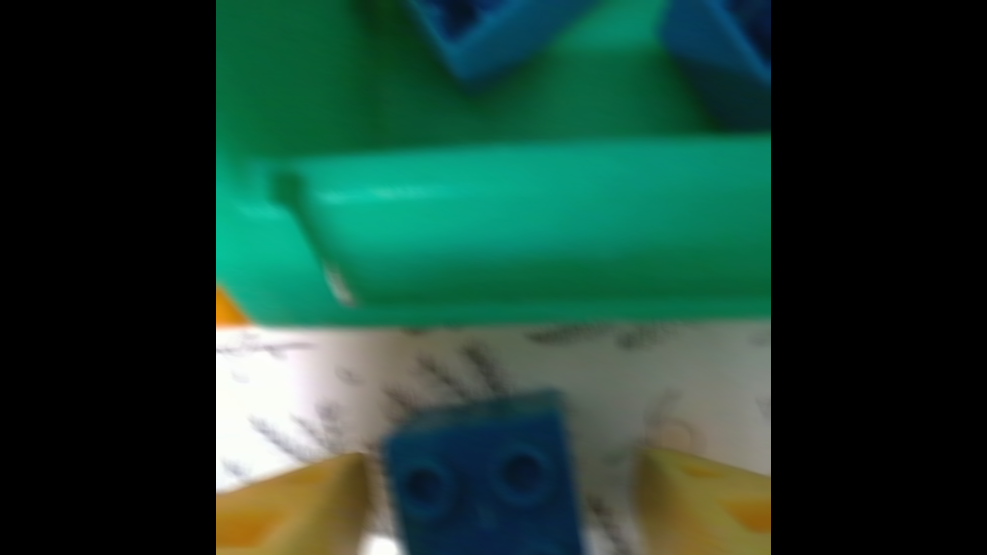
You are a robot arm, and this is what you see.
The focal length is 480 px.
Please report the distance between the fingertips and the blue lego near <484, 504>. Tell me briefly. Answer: My estimate: 0.6 inches.
